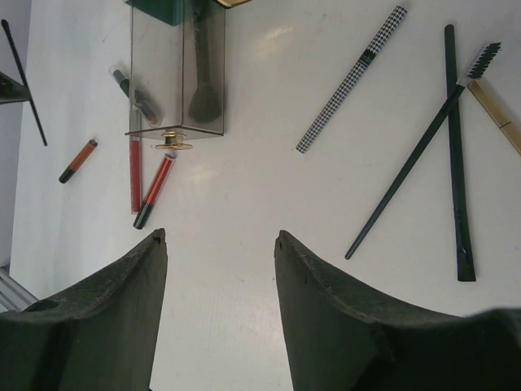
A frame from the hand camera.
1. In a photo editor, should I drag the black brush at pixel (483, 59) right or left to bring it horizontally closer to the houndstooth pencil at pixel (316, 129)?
Left
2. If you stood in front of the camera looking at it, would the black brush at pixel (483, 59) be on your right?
No
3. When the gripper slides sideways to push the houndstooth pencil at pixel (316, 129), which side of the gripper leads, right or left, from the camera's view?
Right
